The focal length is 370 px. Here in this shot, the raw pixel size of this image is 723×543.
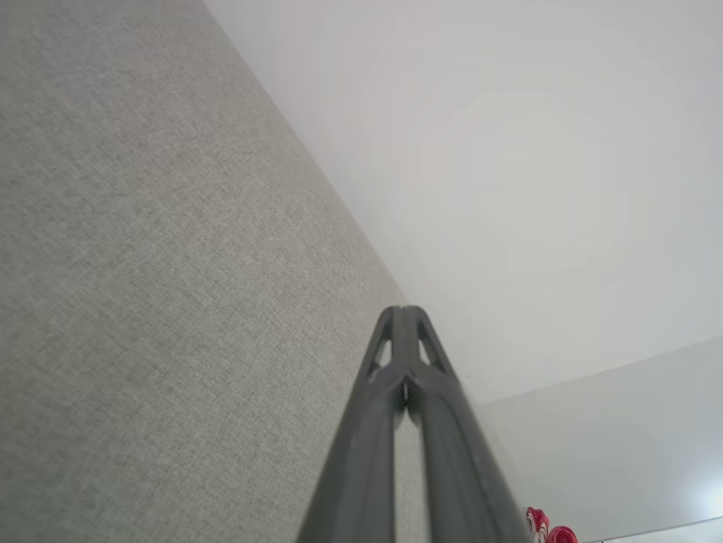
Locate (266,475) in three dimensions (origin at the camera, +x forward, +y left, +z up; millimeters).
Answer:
(199, 49, -105)

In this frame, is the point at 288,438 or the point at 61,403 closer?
the point at 61,403

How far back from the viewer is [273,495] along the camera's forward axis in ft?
0.650

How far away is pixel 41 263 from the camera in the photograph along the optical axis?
15.4 cm

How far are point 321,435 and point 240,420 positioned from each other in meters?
0.063

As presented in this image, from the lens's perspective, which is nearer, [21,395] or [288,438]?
[21,395]

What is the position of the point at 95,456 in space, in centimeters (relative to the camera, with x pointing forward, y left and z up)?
(14.5, 9.7, -6.8)

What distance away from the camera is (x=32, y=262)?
151mm

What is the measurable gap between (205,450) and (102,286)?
0.281 ft

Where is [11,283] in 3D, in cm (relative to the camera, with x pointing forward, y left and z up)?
(14.3, 12.7, -0.4)

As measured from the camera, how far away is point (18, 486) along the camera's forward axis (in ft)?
0.413

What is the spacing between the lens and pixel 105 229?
179 mm

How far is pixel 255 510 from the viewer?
18.6 centimetres

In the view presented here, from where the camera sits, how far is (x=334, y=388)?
270 mm

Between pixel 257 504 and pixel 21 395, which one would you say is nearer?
pixel 21 395

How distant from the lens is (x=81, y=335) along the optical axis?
6.14 inches

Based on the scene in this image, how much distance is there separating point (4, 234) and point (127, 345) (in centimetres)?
6.0

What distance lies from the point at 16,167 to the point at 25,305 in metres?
0.058

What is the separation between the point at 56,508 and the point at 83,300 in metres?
0.075

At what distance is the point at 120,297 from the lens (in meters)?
0.174

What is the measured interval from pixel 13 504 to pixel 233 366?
3.82 inches
